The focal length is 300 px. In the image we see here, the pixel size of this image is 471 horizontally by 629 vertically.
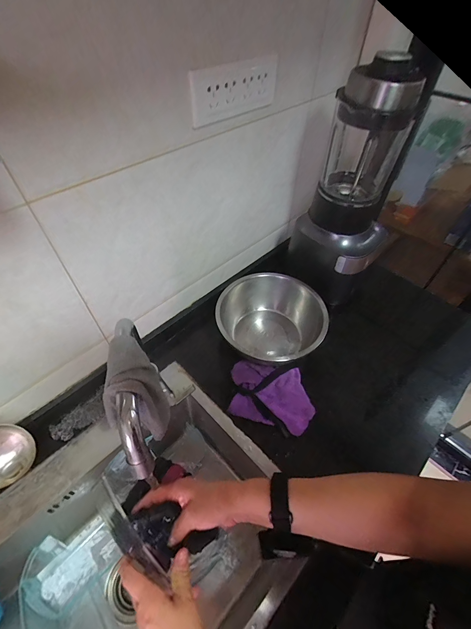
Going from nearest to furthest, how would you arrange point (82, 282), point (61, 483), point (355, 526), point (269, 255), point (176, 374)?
point (355, 526)
point (82, 282)
point (61, 483)
point (176, 374)
point (269, 255)

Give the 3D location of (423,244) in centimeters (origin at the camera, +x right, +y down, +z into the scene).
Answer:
(69.0, -25.7, 108.5)

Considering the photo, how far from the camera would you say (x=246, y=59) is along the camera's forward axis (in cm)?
45.7

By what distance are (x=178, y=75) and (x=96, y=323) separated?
1.387ft

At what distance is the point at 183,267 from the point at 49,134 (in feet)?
1.12

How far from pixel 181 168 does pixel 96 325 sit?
32.8cm

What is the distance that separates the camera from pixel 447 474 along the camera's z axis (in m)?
1.27

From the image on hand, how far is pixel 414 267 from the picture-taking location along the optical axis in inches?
46.71

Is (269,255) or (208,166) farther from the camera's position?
(269,255)

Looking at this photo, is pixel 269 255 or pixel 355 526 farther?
pixel 269 255

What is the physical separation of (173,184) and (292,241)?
0.37m

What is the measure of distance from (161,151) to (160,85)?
0.278 feet

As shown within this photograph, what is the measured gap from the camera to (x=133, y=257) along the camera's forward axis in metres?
0.54

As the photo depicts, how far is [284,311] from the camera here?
79.1 cm

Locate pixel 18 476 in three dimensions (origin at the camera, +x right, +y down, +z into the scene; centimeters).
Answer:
(-31.5, 23.5, 42.8)

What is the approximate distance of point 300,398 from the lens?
1.979ft

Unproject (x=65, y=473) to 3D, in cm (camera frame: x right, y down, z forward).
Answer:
(-32.1, 30.0, 55.6)

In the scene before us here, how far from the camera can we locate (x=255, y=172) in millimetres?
654

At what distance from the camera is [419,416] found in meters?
0.65

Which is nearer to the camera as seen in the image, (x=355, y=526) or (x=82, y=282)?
(x=355, y=526)

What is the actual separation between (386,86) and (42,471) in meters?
0.91

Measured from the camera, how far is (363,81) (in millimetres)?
515

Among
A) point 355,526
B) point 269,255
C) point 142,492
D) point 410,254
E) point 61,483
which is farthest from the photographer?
point 410,254
